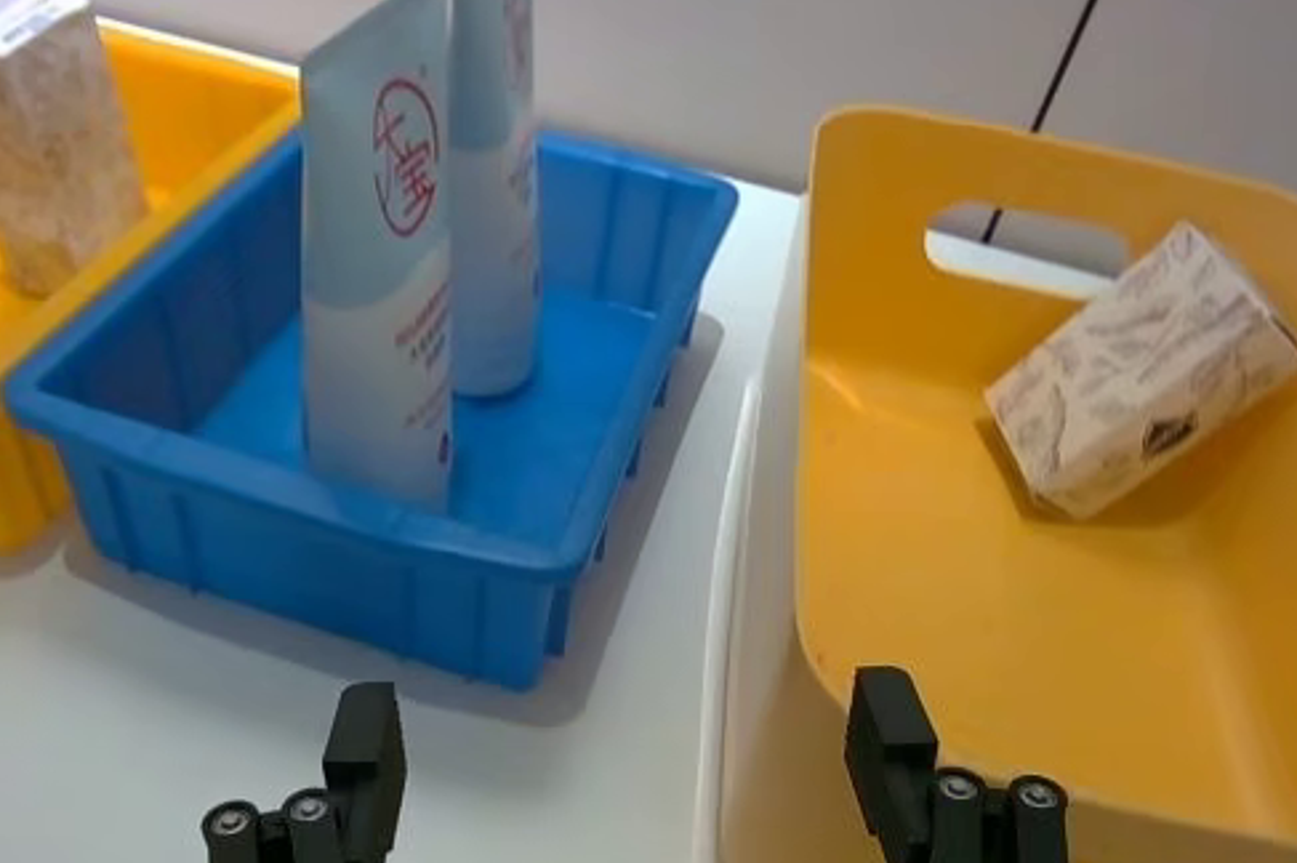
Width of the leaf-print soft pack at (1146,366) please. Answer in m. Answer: Roughly 0.068 m.
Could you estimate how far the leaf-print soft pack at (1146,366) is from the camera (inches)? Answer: Roughly 15.1 in.
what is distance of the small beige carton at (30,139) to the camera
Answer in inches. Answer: Roughly 14.9 in.
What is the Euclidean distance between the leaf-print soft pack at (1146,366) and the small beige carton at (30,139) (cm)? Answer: Roughly 41.8 cm.
